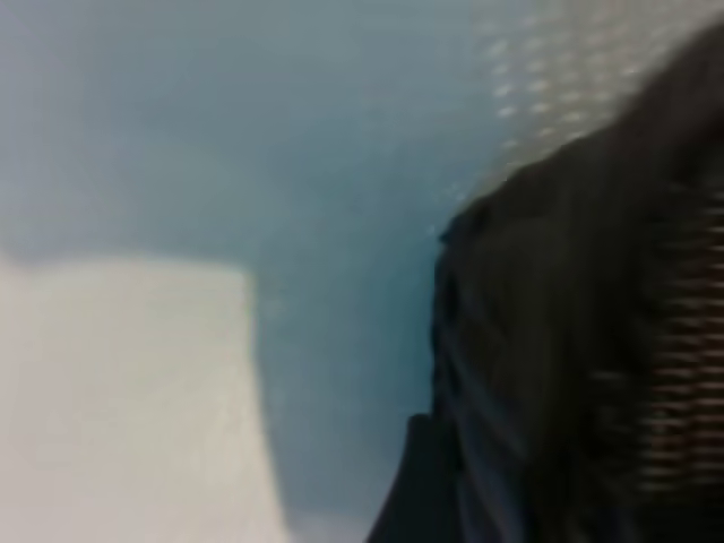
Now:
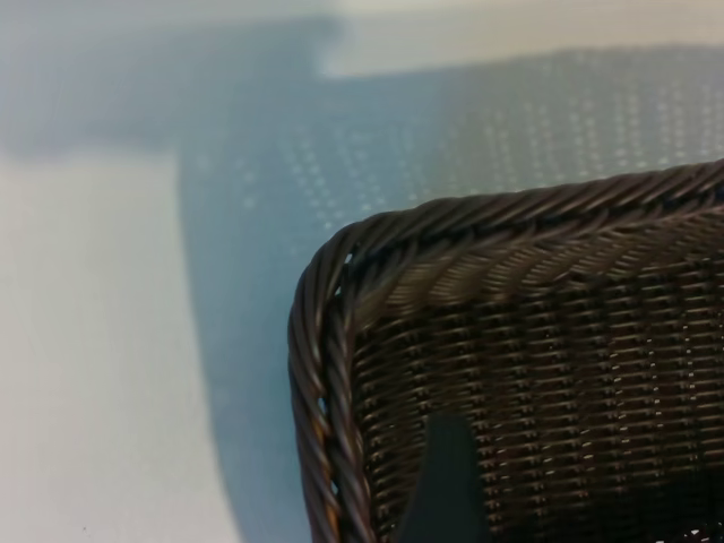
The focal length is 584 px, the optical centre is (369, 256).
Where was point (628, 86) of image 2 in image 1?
out of view
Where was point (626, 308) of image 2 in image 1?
out of view
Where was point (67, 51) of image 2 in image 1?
out of view
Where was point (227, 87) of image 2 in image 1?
out of view
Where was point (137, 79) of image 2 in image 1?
out of view
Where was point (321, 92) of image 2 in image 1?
out of view
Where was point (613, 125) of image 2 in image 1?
out of view
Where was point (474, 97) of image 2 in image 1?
out of view
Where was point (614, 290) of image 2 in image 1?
out of view
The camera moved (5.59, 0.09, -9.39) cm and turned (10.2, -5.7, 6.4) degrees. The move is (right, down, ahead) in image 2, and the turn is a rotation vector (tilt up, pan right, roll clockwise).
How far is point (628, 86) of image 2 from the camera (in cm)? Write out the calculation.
Same point in image 1: out of view, so can't triangulate
Estimated depth ≈ 29.1 cm
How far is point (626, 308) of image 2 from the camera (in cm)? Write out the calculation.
Same point in image 1: out of view, so can't triangulate
Estimated depth ≈ 27.4 cm
